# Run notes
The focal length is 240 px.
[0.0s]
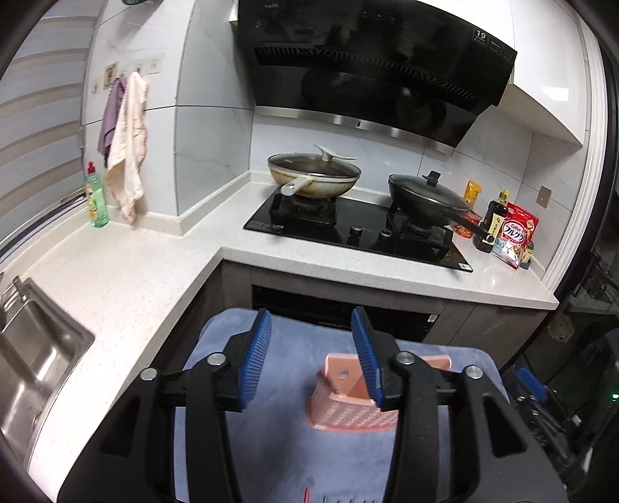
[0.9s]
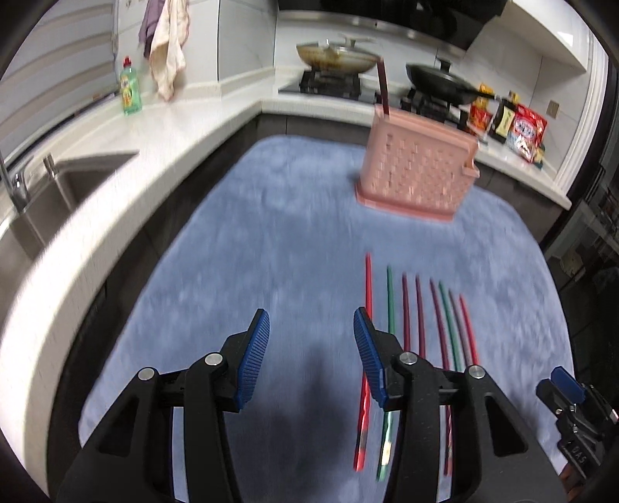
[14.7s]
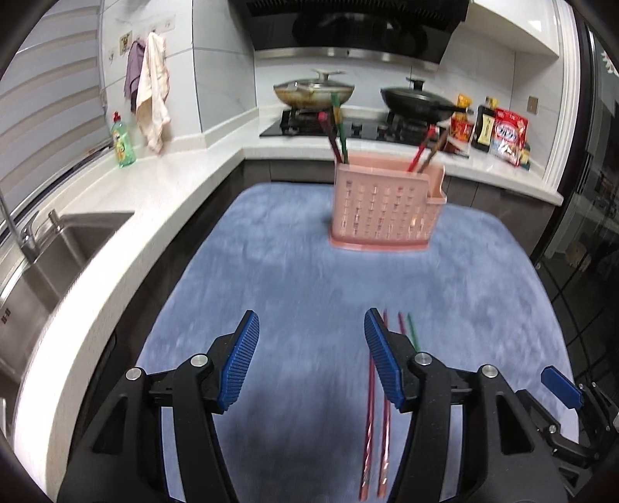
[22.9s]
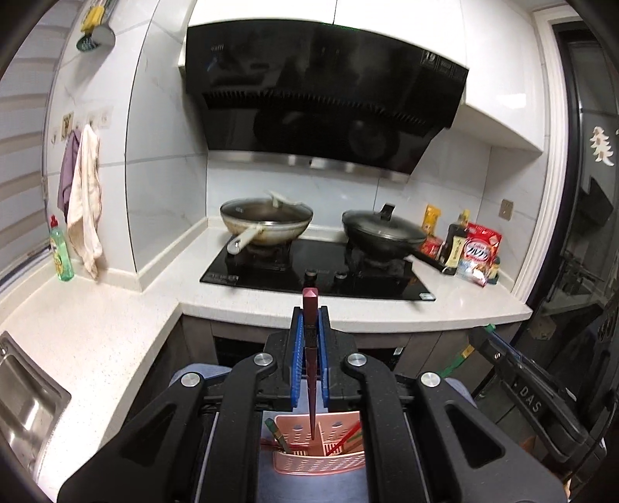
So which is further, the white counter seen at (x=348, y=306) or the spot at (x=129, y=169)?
white counter seen at (x=348, y=306)
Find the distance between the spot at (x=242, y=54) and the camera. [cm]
49.6
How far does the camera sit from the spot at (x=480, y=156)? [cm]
97.8
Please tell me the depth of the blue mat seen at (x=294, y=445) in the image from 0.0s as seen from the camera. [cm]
26.9
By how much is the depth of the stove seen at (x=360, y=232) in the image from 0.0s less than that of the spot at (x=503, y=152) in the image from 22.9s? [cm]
16.2
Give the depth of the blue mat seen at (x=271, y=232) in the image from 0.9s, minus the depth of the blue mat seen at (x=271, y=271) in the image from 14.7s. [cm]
-5.5
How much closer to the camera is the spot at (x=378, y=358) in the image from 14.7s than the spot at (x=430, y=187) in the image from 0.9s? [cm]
22.8
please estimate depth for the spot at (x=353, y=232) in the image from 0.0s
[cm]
70.8
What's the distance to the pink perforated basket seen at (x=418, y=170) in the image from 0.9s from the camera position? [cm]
30.1
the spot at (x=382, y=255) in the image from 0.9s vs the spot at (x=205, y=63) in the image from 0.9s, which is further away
spot at (x=205, y=63) in the image from 0.9s
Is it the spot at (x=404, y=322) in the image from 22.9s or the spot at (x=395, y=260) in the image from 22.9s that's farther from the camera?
spot at (x=395, y=260) in the image from 22.9s
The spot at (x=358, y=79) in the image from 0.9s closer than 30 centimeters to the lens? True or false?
false
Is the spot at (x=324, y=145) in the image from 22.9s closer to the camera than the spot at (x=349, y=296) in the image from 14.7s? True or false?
false
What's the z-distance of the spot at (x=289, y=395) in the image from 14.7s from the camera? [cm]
22.0
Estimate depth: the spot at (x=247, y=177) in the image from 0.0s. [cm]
104.3
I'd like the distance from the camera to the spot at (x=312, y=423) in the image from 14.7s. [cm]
19.7
